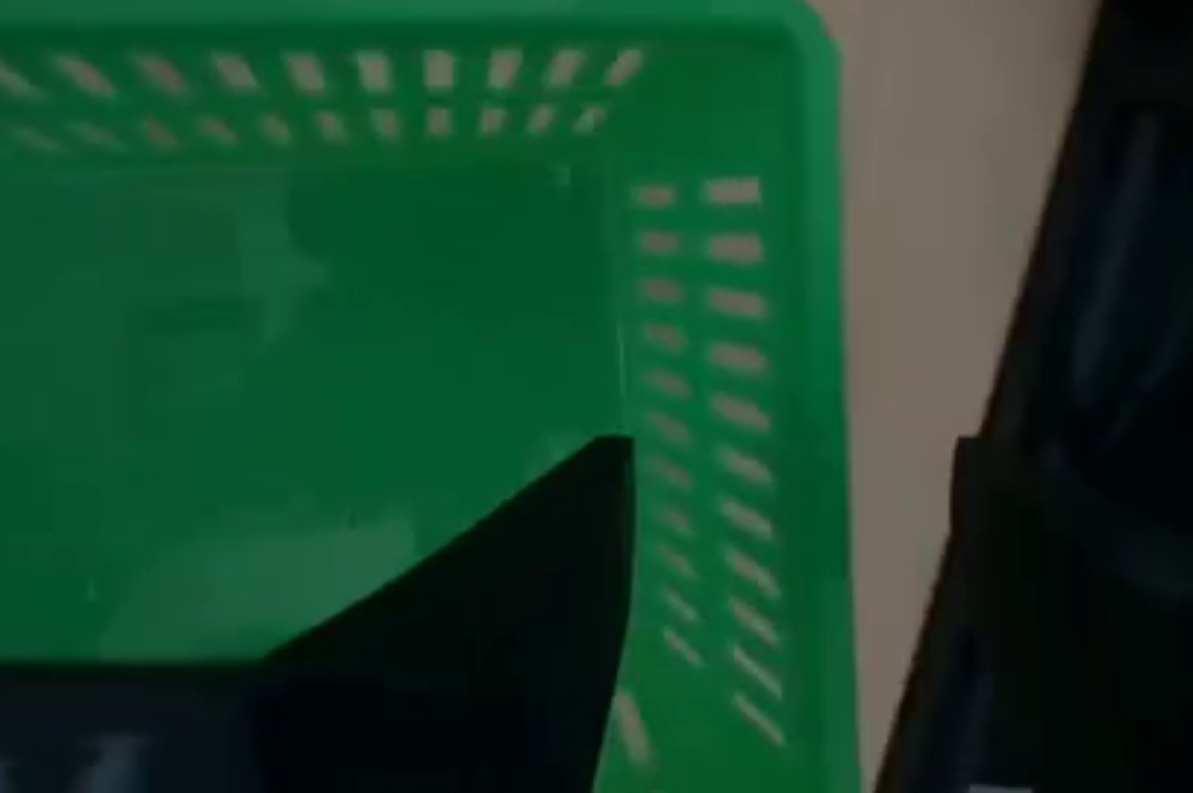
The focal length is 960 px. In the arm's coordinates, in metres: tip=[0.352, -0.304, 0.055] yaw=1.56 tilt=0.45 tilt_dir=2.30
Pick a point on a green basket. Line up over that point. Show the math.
Green basket: at (251, 251)
Where the gripper would land: (700, 431)
Offset right in the image ≈ -0.065 m
Offset up in the image ≈ 0.028 m
Image right, in the arm's axes = (cos(yaw), sin(yaw)) = (cos(1.56), sin(1.56)) = (0.011, 1.000)
Image up, in the arm's axes = (-sin(yaw), cos(yaw)) = (-1.000, 0.011)
Move = offset right × image right + offset up × image up = -0.065 × (0.011, 1.000) + 0.028 × (-1.000, 0.011) = (-0.029, -0.065) m
Goal = tip + move = (0.352, -0.304) + (-0.029, -0.065) = (0.323, -0.369) m
Length of the move = √((-0.029)² + (-0.065)²) = 0.071 m
Lined up before moving (within 0.02 m)? 0.071 ≥ 0.02, so no
